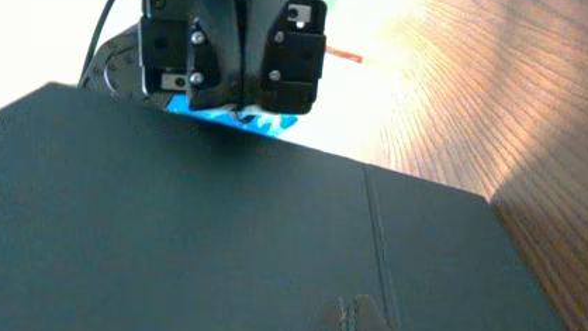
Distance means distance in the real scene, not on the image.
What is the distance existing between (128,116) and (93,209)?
0.07 m

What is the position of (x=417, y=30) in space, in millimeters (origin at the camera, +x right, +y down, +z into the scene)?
(154, -168, 553)

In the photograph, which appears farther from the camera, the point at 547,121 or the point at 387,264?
the point at 547,121

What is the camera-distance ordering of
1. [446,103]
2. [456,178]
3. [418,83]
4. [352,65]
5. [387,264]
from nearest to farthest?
[387,264] < [456,178] < [446,103] < [418,83] < [352,65]

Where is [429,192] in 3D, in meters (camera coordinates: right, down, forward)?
(0.080, 0.016, 0.262)

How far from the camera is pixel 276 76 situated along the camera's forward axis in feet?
0.88

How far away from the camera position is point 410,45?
57.6cm

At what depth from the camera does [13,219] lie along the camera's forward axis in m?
0.15

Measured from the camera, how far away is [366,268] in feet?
0.59

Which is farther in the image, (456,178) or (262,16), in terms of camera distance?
(456,178)

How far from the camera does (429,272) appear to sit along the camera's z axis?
7.46 inches

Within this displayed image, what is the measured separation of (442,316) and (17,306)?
0.14 meters

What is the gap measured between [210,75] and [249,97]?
0.05 meters

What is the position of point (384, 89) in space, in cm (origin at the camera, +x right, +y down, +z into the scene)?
(13.3, -11.1, 65.5)

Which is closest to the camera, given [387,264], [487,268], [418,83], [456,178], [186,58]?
[387,264]

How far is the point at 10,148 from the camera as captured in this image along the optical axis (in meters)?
0.18

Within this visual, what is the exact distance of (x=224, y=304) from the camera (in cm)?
14.3

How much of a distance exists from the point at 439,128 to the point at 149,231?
298mm

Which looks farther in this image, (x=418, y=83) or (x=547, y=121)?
(x=418, y=83)

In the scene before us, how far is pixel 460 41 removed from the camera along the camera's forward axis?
396 millimetres

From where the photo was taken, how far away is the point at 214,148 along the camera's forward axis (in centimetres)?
22.4

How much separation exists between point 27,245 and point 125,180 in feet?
0.15

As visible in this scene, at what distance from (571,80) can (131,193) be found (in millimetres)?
214
